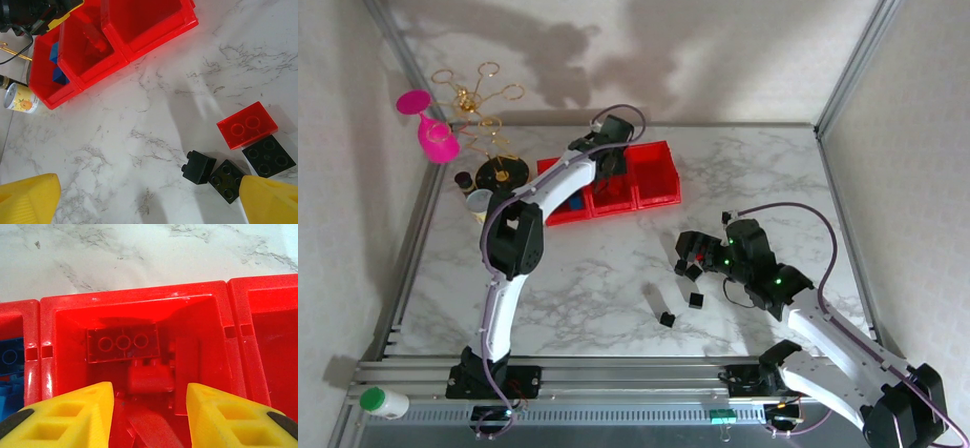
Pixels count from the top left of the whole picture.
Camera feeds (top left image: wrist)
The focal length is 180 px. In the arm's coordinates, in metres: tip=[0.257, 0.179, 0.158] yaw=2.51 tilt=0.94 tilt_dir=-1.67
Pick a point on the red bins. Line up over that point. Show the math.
Red bins: at (153, 39)
Where the gripper would land: (218, 181)
Error right in the image: about -0.065 m
Error up in the image: about 0.197 m
Image right, in the arm's axes = (cos(yaw), sin(yaw)) = (cos(2.51), sin(2.51)) = (-0.807, 0.590)
Image up, in the arm's axes = (-sin(yaw), cos(yaw)) = (-0.590, -0.807)
Move = error right * image right + error up * image up = -0.065 * (-0.807, 0.590) + 0.197 * (-0.590, -0.807) = (-0.064, -0.197) m
New position = tip + move = (0.257, 0.179) + (-0.064, -0.197) = (0.193, -0.018) m
Distance to move = sqrt((-0.064)^2 + (-0.197)^2) = 0.207 m
Lined up before moving (within 0.02 m)? 0.207 >= 0.02, so no
